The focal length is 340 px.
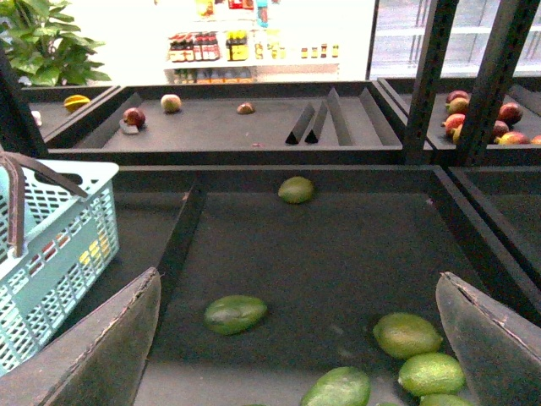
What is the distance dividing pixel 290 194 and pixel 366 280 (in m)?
0.295

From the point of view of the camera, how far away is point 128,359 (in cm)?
8.0

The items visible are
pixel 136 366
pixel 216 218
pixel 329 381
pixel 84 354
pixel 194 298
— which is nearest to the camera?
pixel 84 354

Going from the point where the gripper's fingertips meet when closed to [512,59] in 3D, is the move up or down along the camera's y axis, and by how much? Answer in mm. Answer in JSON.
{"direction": "up", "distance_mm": 337}

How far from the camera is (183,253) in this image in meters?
0.695

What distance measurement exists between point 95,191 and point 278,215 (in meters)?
0.409

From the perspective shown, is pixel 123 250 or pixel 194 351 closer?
pixel 194 351

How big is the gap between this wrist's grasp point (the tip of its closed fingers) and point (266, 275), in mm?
567

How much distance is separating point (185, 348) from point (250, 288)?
15.9 centimetres

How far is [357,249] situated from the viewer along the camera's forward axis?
711 millimetres

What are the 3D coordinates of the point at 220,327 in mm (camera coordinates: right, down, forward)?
(-79, 188, 523)

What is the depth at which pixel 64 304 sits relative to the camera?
53.4 cm

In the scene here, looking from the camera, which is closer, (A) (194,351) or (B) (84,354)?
(B) (84,354)

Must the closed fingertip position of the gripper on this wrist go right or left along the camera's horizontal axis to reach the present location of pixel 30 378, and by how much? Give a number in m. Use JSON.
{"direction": "left", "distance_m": 0.051}

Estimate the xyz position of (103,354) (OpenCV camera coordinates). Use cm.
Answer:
(-3.6, 3.1, 7.1)

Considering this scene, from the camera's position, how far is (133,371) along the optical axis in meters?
0.082

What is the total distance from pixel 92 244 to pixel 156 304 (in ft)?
1.873

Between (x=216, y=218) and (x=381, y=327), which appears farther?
(x=216, y=218)

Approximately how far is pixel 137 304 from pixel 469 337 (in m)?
0.084

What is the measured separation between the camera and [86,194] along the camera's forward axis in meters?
0.531

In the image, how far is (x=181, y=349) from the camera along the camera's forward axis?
0.519 metres

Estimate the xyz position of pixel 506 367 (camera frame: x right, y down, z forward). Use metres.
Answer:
(0.053, 0.036, 0.074)

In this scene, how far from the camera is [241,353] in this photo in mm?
512

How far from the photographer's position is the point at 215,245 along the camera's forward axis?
2.401 ft

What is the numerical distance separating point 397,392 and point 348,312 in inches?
5.81

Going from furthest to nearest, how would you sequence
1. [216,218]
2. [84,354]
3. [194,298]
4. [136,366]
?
1. [216,218]
2. [194,298]
3. [136,366]
4. [84,354]

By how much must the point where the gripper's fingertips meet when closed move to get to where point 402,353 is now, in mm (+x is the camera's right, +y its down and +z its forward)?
(177, 182, 368)
